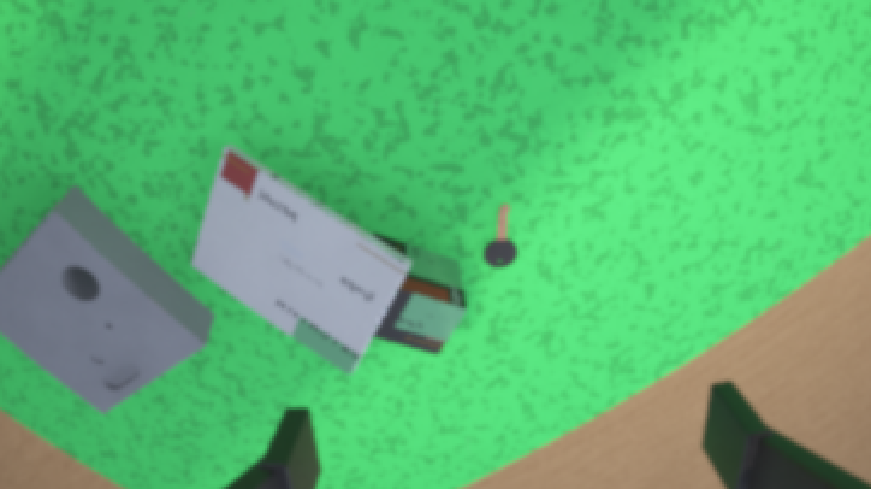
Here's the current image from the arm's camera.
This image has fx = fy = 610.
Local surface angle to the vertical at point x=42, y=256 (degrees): 90
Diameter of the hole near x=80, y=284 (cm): 3
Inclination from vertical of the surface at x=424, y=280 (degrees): 0
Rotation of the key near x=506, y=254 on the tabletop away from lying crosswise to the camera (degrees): 80
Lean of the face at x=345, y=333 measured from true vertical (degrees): 64
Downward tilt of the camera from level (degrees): 55
